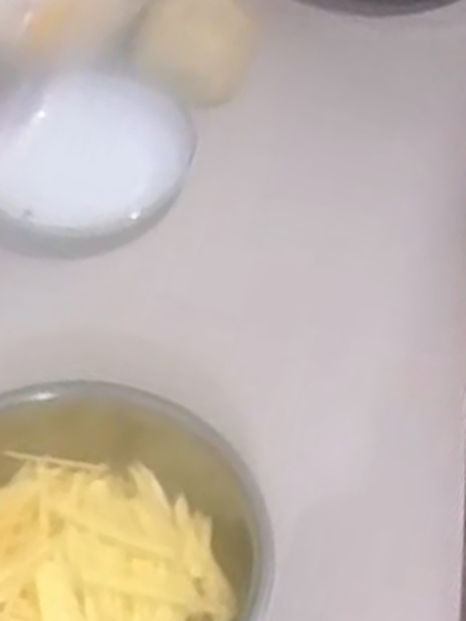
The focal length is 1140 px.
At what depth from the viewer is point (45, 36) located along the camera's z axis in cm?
104.1

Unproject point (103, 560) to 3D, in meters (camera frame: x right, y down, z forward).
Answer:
(-0.077, 0.149, 0.668)

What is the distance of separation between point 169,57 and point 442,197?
0.902 ft

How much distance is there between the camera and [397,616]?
69.8 centimetres

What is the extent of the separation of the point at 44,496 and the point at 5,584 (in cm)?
6.7

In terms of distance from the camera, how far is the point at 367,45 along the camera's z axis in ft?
3.56

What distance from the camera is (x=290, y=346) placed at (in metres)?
0.91

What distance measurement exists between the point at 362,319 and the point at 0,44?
40.7 cm

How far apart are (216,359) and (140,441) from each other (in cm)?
14.0

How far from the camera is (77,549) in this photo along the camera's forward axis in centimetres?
67.6

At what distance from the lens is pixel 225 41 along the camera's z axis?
3.421 ft

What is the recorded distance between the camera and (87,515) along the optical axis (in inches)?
27.33

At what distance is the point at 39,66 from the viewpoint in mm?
1034

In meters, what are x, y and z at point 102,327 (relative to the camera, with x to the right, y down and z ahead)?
(-0.101, 0.014, 0.879)

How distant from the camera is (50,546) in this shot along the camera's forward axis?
68.1 cm

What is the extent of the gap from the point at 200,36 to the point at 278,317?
0.28m

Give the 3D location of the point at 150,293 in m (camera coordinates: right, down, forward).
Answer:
(-0.066, -0.013, 0.903)

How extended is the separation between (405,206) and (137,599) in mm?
444
